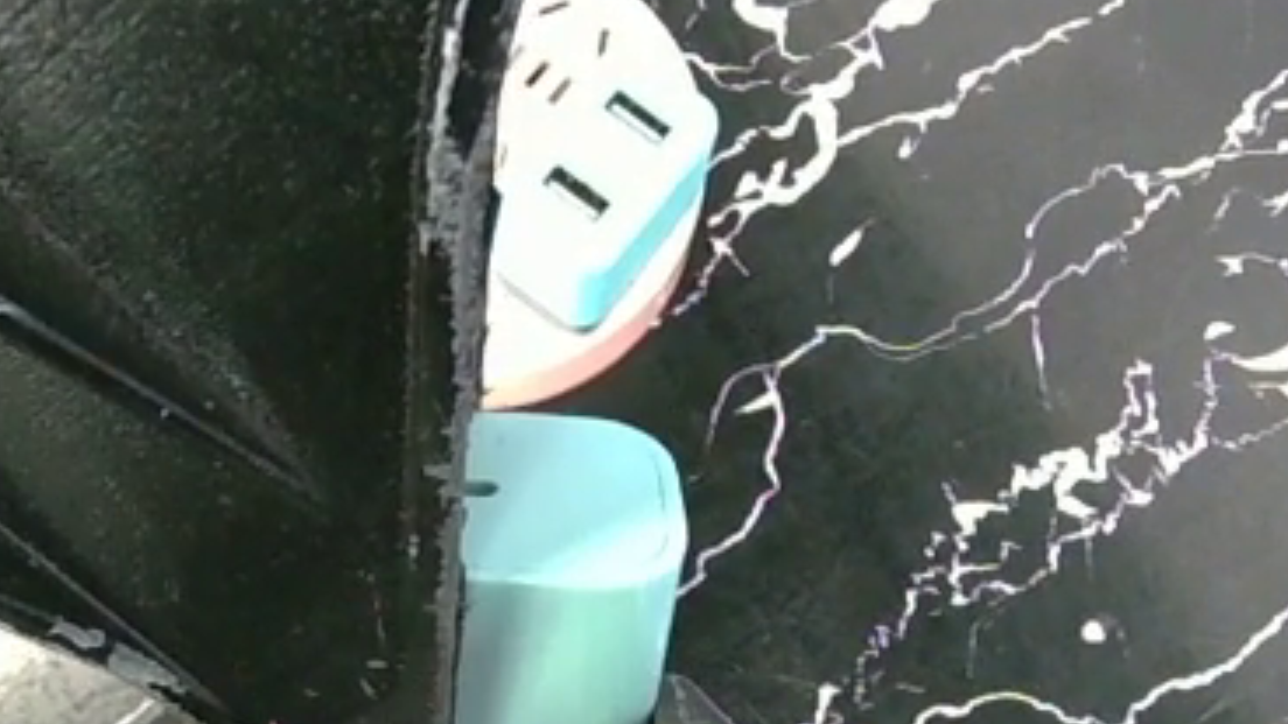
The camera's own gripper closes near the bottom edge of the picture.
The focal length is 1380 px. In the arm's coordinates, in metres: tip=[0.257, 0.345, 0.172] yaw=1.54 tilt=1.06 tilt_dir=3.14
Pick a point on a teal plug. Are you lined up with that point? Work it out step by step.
Teal plug: pixel (572, 550)
Going straight down, the gripper lands at: (449, 710)
Offset right in the image ~ 0.013 m
Offset up in the image ~ 0.012 m
Image right, in the arm's axes = (cos(yaw), sin(yaw)) = (cos(1.54), sin(1.54)) = (0.031, 1.000)
Image up, in the arm's axes = (-sin(yaw), cos(yaw)) = (-1.000, 0.031)
Move = offset right * image right + offset up * image up = 0.013 * (0.031, 1.000) + 0.012 * (-1.000, 0.031) = (-0.012, 0.013) m
Target = tip + move = (0.257, 0.345) + (-0.012, 0.013) = (0.245, 0.358) m
Length of the move = sqrt((-0.012)**2 + 0.013**2) = 0.018 m
Lined up (within 0.02 m)? 0.018 < 0.02, so yes
